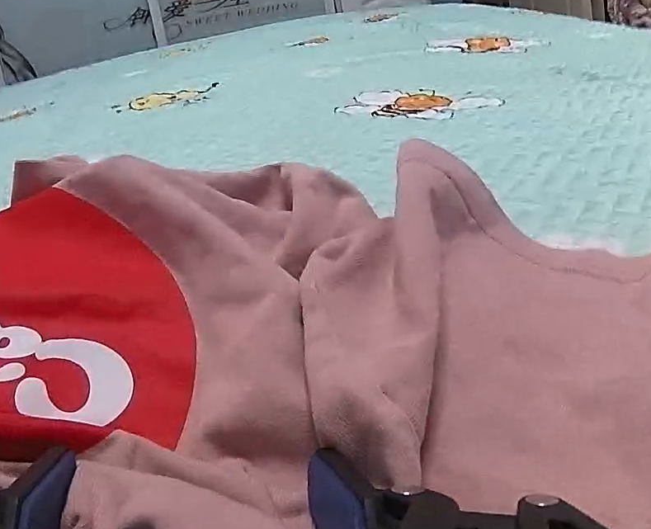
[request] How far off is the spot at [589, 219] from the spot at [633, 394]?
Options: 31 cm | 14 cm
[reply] 14 cm
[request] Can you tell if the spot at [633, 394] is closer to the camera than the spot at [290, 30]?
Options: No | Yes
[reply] Yes
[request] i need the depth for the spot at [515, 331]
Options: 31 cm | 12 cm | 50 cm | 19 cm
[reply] 19 cm
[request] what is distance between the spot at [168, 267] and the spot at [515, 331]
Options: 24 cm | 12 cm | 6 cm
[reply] 12 cm
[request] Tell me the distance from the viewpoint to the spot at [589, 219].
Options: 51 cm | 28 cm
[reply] 28 cm
